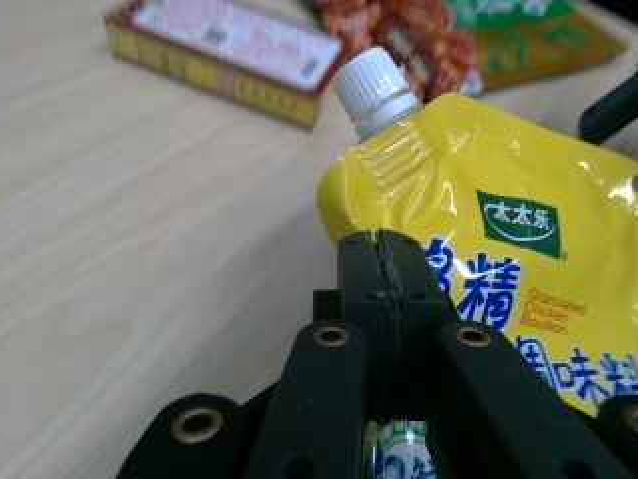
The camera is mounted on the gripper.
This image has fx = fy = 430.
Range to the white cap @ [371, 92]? 138mm, roughly.
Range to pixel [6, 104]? 217mm, roughly.
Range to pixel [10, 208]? 185mm, roughly.
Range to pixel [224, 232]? 192mm, roughly.
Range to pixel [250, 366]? 162mm, roughly.
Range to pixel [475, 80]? 277mm, roughly.
